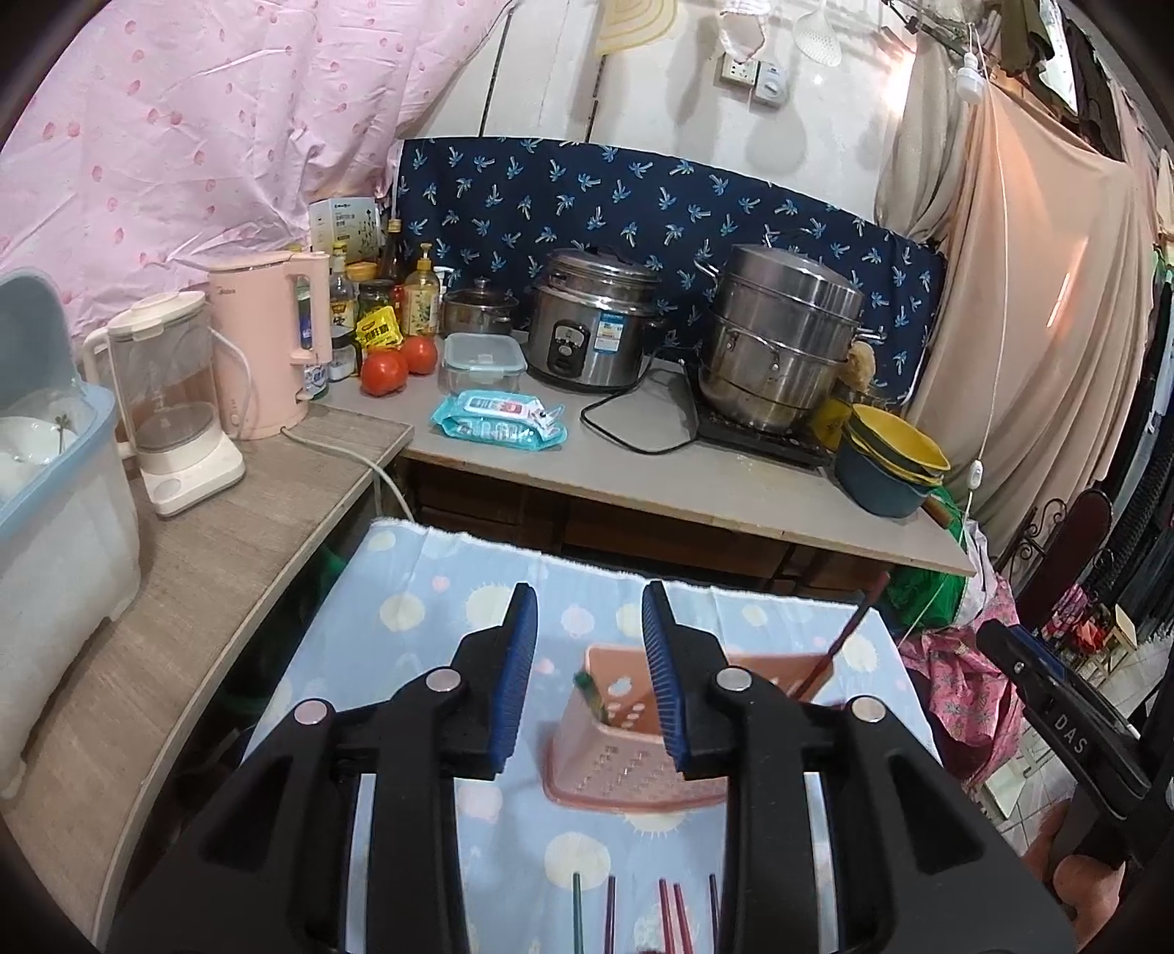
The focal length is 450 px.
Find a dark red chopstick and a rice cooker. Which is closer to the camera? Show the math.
Dark red chopstick: pixel (843, 638), depth ≈ 27.6 cm
Rice cooker: pixel (591, 327), depth ≈ 79.8 cm
Compare the depths: 27.6 < 79.8
Closer to the camera: dark red chopstick
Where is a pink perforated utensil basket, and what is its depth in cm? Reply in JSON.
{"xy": [624, 756], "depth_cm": 22.5}
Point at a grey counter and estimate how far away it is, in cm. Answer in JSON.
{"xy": [661, 478], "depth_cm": 67.5}
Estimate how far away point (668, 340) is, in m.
1.12
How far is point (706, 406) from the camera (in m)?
0.84
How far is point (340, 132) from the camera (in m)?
0.63
